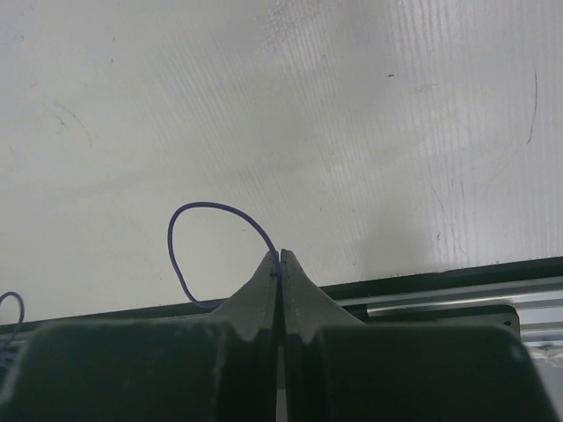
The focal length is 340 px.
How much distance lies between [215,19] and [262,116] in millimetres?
73

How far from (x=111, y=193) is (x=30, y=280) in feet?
0.74

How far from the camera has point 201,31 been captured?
244 millimetres

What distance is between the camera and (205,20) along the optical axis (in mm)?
240

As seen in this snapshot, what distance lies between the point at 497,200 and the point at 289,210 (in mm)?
167

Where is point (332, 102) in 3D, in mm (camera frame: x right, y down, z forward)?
(37, -83, 252)

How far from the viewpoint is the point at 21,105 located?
309 millimetres

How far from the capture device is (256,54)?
0.803ft

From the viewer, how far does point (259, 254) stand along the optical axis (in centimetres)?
34.7

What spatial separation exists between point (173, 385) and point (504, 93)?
268mm

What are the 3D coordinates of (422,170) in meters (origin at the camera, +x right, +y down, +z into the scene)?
(0.109, -0.035, 0.265)

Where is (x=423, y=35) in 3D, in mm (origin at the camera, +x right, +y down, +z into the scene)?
(90, -115, 218)

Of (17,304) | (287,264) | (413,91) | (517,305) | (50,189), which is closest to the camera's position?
(287,264)

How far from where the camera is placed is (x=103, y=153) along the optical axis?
318mm

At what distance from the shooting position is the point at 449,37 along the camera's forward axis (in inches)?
8.47

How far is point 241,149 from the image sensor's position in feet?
0.94

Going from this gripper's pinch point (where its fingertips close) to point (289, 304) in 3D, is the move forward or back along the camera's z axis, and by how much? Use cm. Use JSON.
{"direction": "back", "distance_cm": 6.2}

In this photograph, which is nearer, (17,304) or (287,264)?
(287,264)

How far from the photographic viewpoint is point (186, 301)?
16.18 inches

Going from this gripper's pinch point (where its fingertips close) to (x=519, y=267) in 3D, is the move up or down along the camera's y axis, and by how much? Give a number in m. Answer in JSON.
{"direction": "down", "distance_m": 0.028}

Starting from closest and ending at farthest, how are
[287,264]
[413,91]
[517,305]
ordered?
[287,264] < [413,91] < [517,305]

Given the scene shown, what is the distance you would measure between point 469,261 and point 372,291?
9.4 cm

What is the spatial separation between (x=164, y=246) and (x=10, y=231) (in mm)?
203

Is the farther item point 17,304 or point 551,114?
point 17,304

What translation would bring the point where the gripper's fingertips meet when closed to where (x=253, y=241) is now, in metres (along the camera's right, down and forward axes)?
(-0.027, 0.008, 0.189)

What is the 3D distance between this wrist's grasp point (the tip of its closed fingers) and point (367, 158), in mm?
151

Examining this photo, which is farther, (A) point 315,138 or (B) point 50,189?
(B) point 50,189
